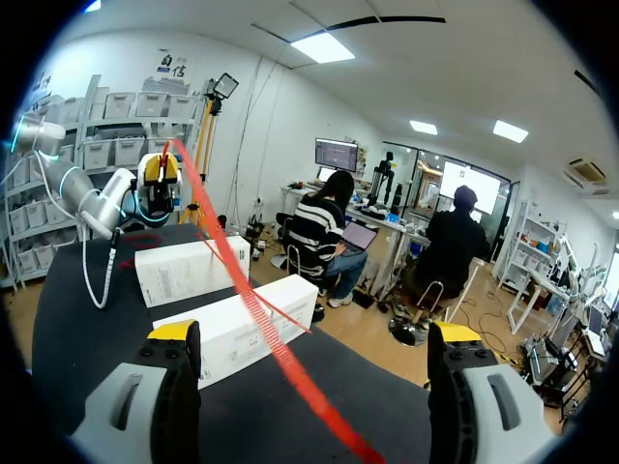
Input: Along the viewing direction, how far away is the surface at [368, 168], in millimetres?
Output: 5327 millimetres
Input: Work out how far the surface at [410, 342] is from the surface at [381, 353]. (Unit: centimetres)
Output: 30.4 centimetres
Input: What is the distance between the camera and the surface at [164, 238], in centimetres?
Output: 60.5 centimetres
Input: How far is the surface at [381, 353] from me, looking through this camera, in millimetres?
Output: 1238 millimetres
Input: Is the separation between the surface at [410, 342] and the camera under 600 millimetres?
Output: no
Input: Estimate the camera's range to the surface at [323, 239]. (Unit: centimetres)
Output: 117.9 centimetres
